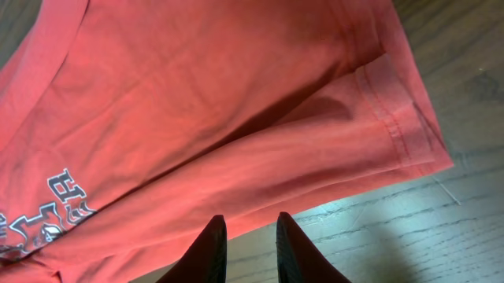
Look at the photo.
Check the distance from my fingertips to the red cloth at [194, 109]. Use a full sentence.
Distance from the claw tips to the red cloth at [194, 109] is estimated at 13.6 centimeters.

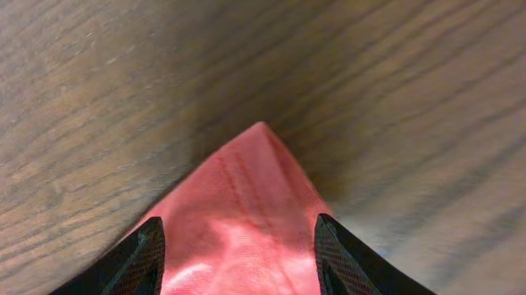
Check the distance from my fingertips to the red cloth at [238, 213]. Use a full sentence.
Distance from the claw tips to the red cloth at [238, 213] is estimated at 2.0 centimeters.

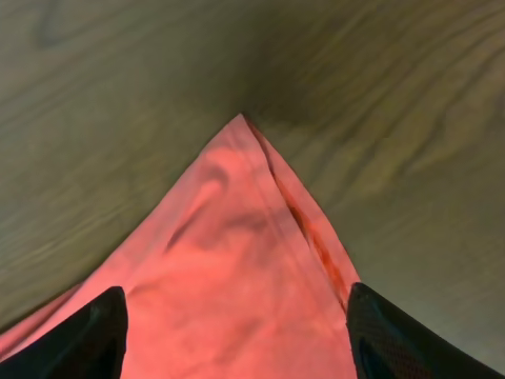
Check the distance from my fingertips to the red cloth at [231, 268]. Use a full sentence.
Distance from the claw tips to the red cloth at [231, 268] is estimated at 16.0 centimeters.

